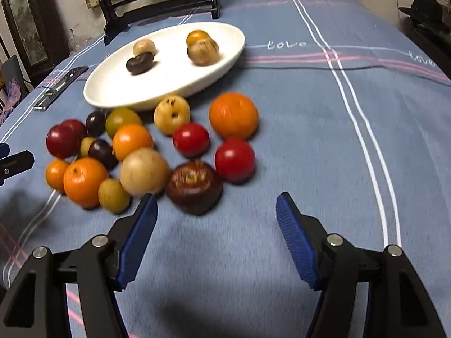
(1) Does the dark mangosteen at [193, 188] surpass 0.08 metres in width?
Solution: No
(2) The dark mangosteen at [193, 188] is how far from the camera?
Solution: The dark mangosteen at [193, 188] sits 150 millimetres from the camera.
